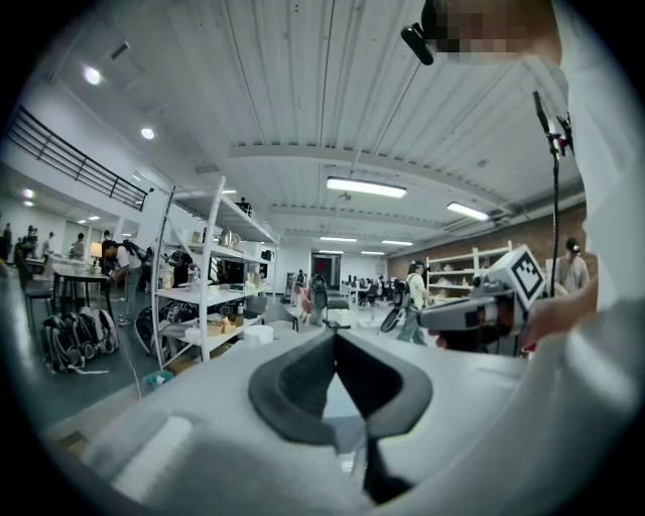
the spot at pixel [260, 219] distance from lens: 3.07 meters.
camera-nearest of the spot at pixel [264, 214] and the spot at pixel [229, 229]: The spot at pixel [229, 229].
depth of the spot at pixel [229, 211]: 1.34 meters.
